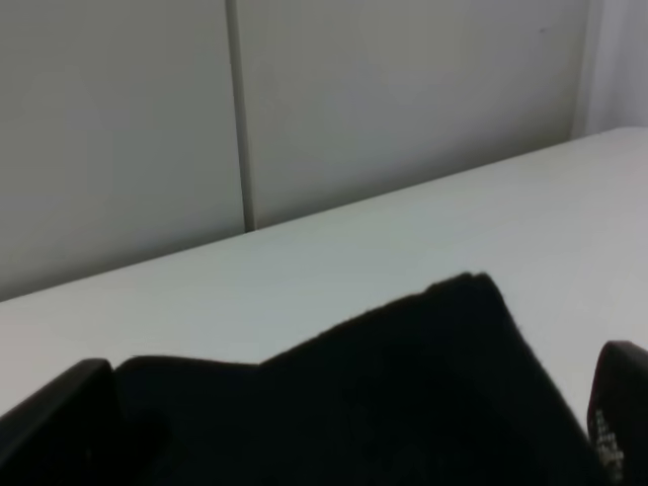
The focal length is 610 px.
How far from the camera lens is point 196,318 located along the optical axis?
0.409 m

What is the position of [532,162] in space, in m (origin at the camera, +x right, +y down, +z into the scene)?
(0.229, -0.085, 0.679)

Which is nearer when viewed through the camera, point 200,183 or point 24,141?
point 24,141

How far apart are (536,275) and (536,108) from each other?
440 mm

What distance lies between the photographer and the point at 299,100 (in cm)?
56.2

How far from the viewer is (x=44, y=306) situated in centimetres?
43.0

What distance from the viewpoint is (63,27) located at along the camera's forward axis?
41.3 cm

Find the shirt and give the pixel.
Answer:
(405, 366)

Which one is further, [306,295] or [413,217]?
[413,217]

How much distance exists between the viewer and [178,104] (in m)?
0.485

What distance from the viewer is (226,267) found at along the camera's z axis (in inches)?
18.72

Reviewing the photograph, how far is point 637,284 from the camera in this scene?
16.56 inches

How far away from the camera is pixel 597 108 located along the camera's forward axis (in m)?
0.897

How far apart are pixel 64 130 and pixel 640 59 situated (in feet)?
2.447

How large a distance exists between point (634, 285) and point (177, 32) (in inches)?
14.57

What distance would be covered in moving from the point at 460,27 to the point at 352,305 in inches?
15.30

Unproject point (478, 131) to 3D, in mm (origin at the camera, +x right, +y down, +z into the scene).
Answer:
(187, -131, 746)
